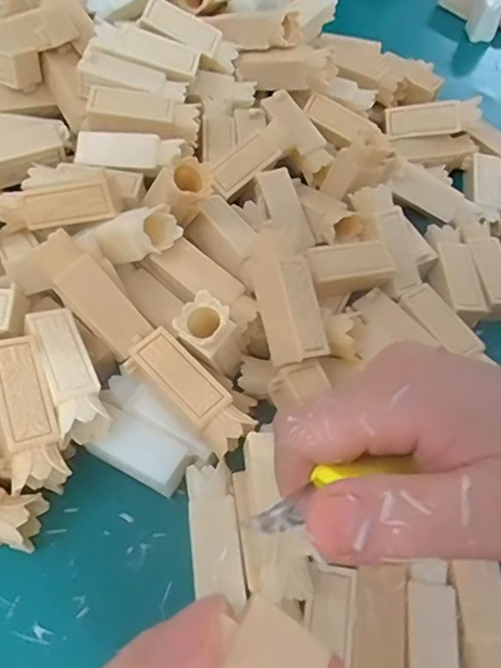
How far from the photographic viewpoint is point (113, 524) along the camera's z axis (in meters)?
0.245

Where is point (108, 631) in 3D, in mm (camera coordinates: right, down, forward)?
(-56, 118, 223)

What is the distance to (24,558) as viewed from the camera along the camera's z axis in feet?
0.773

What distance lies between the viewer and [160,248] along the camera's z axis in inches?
10.31

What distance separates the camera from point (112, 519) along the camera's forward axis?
24.6 cm

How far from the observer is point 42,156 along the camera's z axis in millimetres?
304

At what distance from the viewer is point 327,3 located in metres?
0.367

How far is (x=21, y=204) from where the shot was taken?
0.916 feet

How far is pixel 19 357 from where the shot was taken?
0.233 metres

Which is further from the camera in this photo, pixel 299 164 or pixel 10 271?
pixel 299 164

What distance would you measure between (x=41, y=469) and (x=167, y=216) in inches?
4.95

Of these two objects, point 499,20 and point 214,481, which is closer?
point 214,481

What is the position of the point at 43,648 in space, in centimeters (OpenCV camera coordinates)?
(-8.0, 12.2, 21.9)

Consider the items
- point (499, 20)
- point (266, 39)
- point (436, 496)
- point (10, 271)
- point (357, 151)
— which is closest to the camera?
point (436, 496)

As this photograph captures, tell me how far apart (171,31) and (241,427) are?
244 millimetres

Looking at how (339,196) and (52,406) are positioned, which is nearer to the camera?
(52,406)

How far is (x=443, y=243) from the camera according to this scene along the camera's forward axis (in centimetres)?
31.4

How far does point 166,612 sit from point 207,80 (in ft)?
0.963

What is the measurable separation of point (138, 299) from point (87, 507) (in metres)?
0.103

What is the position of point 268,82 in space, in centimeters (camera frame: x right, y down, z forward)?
(1.1, -16.1, 34.7)

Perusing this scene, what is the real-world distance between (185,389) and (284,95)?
0.663ft

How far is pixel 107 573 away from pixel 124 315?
0.362 ft

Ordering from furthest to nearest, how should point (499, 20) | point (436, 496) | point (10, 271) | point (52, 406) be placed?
point (499, 20), point (10, 271), point (52, 406), point (436, 496)
